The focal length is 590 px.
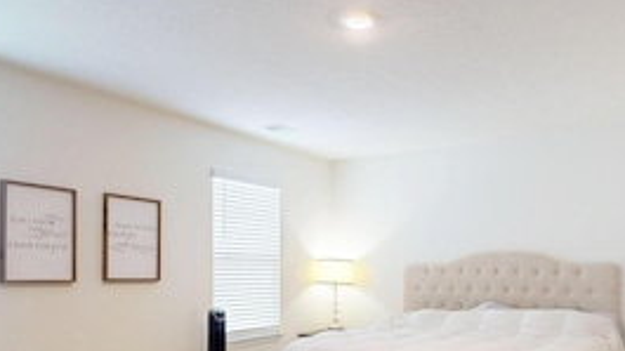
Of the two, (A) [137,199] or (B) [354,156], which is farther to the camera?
(B) [354,156]

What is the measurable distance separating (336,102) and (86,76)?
1.55m

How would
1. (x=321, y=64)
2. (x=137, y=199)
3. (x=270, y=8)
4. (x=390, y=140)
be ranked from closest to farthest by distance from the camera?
1. (x=270, y=8)
2. (x=321, y=64)
3. (x=137, y=199)
4. (x=390, y=140)

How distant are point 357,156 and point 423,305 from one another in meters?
1.64

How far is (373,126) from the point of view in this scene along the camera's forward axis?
4.72 meters

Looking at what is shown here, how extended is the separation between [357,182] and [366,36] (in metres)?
3.13

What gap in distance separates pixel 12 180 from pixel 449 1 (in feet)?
8.40

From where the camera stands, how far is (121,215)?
405 cm

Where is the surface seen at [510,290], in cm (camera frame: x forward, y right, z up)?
(487, 172, -101)

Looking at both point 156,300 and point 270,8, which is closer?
point 270,8

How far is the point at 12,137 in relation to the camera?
11.6 feet

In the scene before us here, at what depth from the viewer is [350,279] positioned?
5624 mm

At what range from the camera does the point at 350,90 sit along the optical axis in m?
3.84

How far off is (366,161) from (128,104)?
2.56m

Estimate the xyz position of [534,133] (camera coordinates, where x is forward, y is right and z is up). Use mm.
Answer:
(4931, 1872, 327)

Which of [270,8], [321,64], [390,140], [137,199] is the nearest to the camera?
[270,8]

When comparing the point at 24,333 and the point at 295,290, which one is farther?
the point at 295,290

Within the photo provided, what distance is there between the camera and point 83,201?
386 cm

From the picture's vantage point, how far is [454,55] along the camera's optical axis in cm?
319

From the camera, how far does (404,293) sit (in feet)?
17.9

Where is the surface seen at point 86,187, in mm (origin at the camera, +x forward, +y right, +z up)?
(3889, -1427, -106)

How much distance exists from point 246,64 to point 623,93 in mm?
2384

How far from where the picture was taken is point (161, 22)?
2888mm
